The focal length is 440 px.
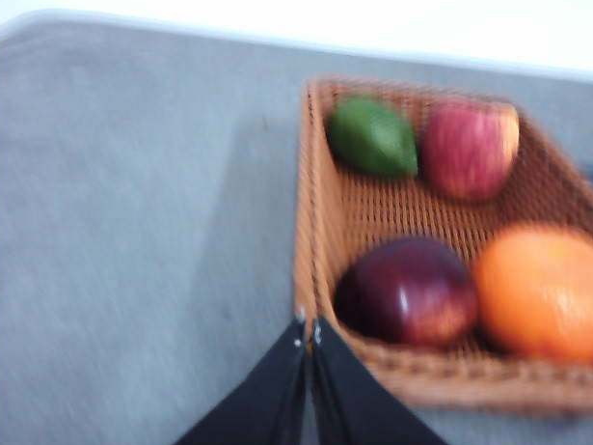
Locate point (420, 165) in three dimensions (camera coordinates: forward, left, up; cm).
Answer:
(35.3, -10.1, 4.6)

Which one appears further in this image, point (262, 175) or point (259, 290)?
point (262, 175)

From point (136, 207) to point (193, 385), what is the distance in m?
0.16

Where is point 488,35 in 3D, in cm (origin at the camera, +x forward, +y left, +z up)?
(66.2, -29.2, 28.5)

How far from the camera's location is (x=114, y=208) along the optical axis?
0.33 metres

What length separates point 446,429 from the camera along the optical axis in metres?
0.21

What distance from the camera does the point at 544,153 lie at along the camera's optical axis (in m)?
0.33

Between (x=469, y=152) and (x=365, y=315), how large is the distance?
178 mm

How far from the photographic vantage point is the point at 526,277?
0.682ft

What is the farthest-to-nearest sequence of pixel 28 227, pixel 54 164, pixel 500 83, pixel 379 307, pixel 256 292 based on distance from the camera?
pixel 500 83
pixel 54 164
pixel 28 227
pixel 256 292
pixel 379 307

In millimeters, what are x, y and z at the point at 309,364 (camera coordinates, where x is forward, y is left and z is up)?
(109, -3, -35)

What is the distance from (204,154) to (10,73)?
0.880 feet

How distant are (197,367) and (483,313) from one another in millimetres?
149

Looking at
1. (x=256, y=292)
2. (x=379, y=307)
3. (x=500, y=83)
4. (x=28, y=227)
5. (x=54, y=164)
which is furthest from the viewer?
(x=500, y=83)

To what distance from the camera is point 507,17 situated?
2.119 ft

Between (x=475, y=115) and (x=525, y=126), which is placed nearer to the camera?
(x=475, y=115)

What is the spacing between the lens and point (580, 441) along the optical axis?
0.21 m

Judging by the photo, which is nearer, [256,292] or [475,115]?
[256,292]

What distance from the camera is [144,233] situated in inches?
12.12

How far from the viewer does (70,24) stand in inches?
25.56

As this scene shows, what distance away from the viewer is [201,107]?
18.72 inches

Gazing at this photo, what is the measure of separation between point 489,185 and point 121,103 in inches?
14.34

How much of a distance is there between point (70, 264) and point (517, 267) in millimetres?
256
